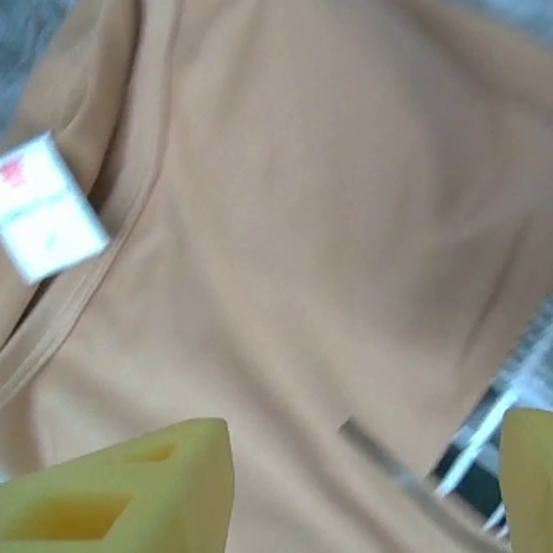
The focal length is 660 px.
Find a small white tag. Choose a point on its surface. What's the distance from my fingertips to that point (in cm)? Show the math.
Where the fingertips would meet: at (364, 444), depth ≈ 9.3 cm
Small white tag: at (25, 195), depth ≈ 17.9 cm
Forward = object depth − fingertip depth = 17.9 − 9.3 = 8.6 cm
Right of the fingertips ≈ -9.2 cm
Down from the fingertips ≈ -3.6 cm
Straight-line distance = √(forward² + right² + down²) = √(8.6² + (-9.2)² + (-3.6)²) = 13.1 cm
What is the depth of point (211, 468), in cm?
8.4
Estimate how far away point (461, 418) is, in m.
0.148
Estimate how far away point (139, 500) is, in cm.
6.8
